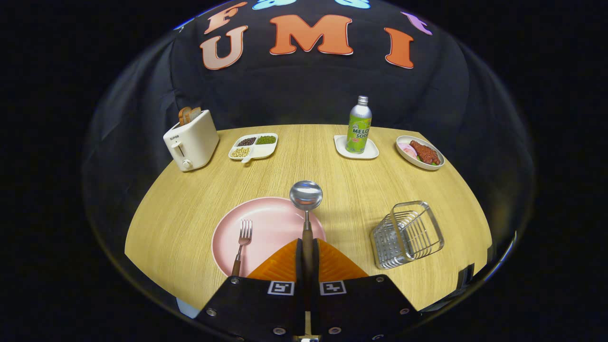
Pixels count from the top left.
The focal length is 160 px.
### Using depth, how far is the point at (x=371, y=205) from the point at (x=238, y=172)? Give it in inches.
14.0

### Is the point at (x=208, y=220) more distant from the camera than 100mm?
yes

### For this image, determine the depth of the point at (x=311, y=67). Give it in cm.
49.5

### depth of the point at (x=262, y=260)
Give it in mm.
222

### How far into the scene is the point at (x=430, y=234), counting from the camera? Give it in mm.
232

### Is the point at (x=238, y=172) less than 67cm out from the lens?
yes

